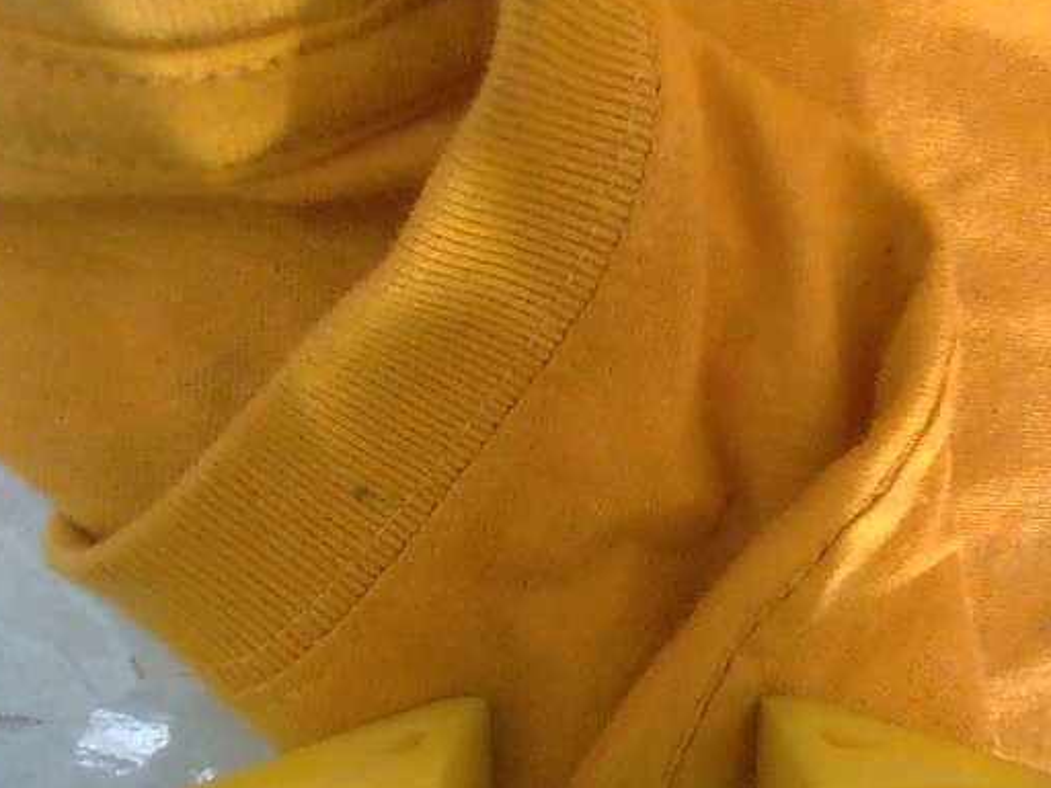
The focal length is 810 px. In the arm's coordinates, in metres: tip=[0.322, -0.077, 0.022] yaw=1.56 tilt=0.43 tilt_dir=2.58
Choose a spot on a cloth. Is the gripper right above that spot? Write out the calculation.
Cloth: at (466, 321)
Where the gripper would land: (623, 740)
Offset right in the picture ≈ -0.018 m
Offset up in the picture ≈ 0.047 m
Picture right, in the arm's axes = (cos(yaw), sin(yaw)) = (cos(1.56), sin(1.56)) = (0.011, 1.000)
Picture up, in the arm's axes = (-sin(yaw), cos(yaw)) = (-1.000, 0.011)
Move = offset right · picture right + offset up · picture up = -0.018 · (0.011, 1.000) + 0.047 · (-1.000, 0.011) = (-0.047, -0.017) m
Goal = tip + move = (0.322, -0.077) + (-0.047, -0.017) = (0.275, -0.094) m
Distance to move = √((-0.047)² + (-0.017)²) = 0.050 m
Lined up (within 0.02 m)? 0.050 ≥ 0.02, so no
